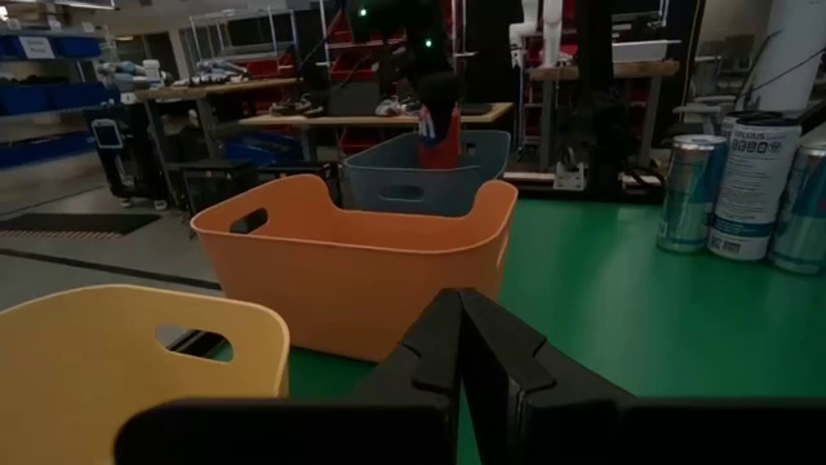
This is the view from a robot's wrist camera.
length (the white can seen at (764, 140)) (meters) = 0.152
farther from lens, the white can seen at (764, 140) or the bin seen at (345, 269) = white can
